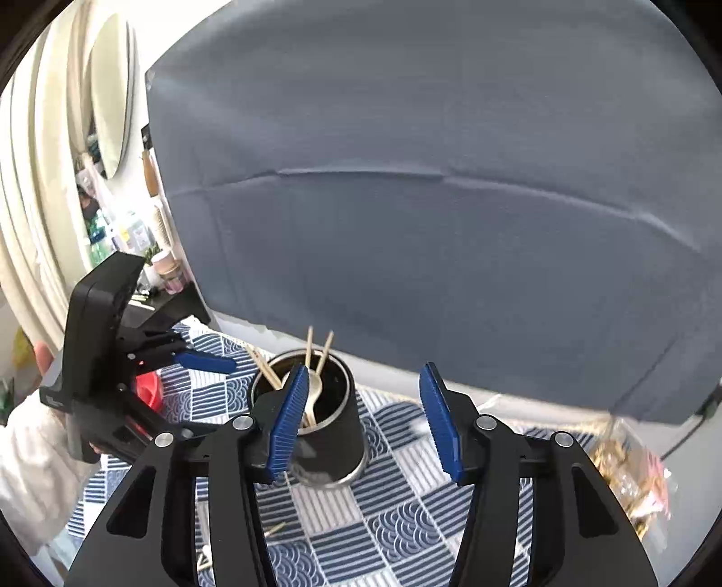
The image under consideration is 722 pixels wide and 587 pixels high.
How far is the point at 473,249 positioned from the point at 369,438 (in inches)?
11.19

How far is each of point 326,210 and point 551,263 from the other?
267 millimetres

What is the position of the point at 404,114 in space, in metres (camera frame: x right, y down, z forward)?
(0.043, -0.179, 0.223)

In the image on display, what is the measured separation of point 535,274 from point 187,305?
2.397 ft

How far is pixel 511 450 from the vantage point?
63 mm

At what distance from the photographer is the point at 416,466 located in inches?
12.42

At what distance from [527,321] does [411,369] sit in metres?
0.204

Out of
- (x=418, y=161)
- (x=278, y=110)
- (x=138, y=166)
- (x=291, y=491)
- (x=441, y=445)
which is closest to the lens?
(x=441, y=445)

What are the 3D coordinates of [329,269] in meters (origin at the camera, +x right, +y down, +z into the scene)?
(-0.042, -0.042, 0.380)

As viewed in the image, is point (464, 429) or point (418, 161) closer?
point (464, 429)

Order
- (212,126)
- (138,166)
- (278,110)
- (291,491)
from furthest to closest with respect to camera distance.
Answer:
(138,166) > (212,126) > (291,491) > (278,110)

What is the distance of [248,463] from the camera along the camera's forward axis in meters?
0.064

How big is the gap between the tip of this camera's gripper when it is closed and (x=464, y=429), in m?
0.061

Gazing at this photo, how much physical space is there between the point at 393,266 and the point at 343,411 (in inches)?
7.10

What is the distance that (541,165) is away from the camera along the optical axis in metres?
0.191

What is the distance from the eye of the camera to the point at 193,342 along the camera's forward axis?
52.8 centimetres

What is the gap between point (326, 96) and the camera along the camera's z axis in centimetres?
24.1

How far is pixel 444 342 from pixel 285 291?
10.54 inches

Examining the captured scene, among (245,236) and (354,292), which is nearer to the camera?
(354,292)

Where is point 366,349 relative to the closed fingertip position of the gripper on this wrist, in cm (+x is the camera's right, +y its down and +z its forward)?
(1.0, 4.5, 32.2)

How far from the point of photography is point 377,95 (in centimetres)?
22.2

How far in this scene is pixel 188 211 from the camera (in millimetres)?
464

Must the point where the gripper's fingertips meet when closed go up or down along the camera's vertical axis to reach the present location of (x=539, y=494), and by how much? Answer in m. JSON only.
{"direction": "down", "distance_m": 0.023}

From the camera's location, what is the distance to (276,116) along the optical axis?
0.276 m

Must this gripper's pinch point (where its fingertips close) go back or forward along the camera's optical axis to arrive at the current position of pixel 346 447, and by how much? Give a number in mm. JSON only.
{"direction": "forward", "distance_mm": 131}

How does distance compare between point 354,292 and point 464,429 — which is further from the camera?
point 354,292

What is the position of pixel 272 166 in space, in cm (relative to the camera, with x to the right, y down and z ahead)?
(-11.5, -17.5, 32.1)
